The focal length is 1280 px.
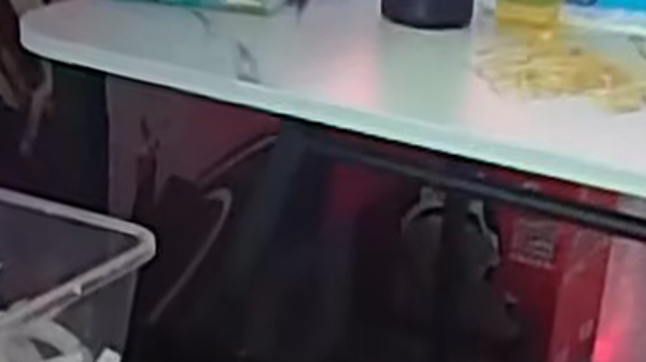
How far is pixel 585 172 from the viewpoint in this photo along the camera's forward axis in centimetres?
70.5

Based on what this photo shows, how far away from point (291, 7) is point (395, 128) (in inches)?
9.14

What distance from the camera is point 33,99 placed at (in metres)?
0.948

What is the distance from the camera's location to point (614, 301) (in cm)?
217.3

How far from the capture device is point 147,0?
90.1cm

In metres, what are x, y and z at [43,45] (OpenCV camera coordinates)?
(-0.181, -0.088, 0.836)

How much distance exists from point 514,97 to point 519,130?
0.073 ft

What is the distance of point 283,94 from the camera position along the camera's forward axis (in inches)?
30.27

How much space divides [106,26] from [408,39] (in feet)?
0.693

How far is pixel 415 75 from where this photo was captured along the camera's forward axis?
35.95 inches

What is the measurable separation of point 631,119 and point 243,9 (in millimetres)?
292

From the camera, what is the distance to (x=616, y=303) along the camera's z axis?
2188 millimetres

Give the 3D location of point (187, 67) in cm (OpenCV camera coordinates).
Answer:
(-8.2, -6.9, 78.4)

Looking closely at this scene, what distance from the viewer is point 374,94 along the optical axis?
2.880 ft

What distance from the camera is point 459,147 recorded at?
2.344ft

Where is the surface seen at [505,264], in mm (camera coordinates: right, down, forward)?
(281, 128, 1956)
